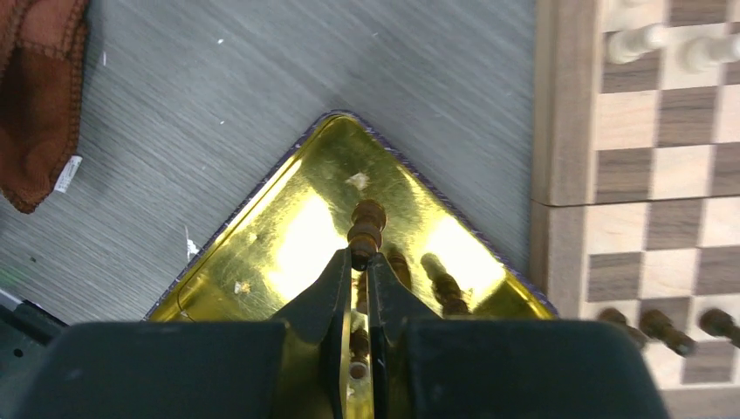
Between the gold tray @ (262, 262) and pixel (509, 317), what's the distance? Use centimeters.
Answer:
The Euclidean distance from the gold tray @ (262, 262) to pixel (509, 317) measures 16.2 cm.
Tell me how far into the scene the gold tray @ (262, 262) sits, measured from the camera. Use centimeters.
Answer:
The camera sees the gold tray @ (262, 262) at a depth of 23.8 cm.
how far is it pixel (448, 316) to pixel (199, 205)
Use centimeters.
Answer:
A string stretched from pixel (448, 316) to pixel (199, 205) would measure 16.4 cm.
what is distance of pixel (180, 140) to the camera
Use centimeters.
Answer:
Measured from the camera, pixel (180, 140) is 22.7 cm away.
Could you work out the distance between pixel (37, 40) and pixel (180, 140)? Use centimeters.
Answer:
Straight-line distance, pixel (37, 40) to pixel (180, 140): 8.2 cm.
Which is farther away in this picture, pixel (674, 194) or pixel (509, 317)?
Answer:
Of pixel (674, 194) and pixel (509, 317), the more remote from the camera is pixel (509, 317).
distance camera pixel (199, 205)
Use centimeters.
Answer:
The estimated depth of pixel (199, 205) from the camera is 23.6 cm.
